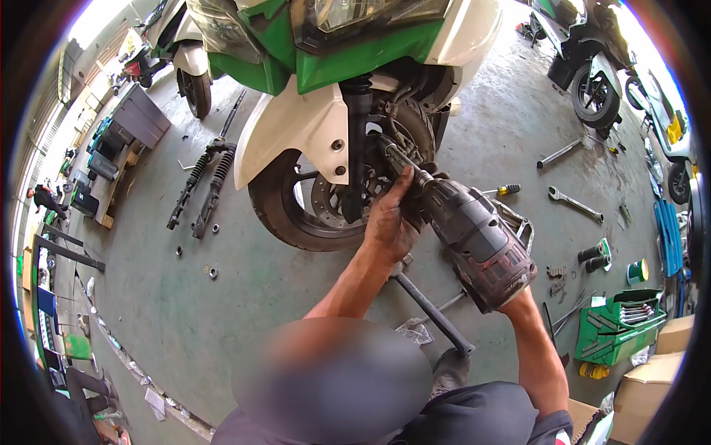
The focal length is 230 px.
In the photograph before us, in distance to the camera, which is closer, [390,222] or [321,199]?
[390,222]

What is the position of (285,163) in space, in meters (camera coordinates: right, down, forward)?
(-0.130, -0.123, 0.383)

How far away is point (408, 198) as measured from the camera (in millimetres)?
332

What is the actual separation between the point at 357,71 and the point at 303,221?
15.40 inches

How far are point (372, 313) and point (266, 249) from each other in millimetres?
397

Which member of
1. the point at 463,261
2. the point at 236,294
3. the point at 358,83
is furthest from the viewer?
the point at 236,294

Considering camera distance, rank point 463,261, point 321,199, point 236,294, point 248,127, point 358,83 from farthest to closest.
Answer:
point 236,294 → point 321,199 → point 248,127 → point 358,83 → point 463,261

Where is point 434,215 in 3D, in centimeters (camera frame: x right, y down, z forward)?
(8.2, -1.7, 23.3)

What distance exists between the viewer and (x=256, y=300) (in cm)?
67.1

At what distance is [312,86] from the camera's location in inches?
7.13

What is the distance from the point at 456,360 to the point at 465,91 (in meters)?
1.100

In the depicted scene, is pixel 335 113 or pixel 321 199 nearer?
pixel 335 113

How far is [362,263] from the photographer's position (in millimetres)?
302

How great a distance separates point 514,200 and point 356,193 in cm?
60.2

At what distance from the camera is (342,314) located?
30.5 cm

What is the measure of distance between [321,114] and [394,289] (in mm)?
495

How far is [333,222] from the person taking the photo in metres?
0.515

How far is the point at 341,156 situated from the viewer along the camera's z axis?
1.115 feet

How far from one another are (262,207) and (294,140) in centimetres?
17.3

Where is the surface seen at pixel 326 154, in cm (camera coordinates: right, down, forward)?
(-4.8, -11.6, 32.7)

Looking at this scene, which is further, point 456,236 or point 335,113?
point 335,113

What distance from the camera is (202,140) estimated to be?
0.959 m

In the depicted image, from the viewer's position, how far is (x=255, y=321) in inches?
25.43
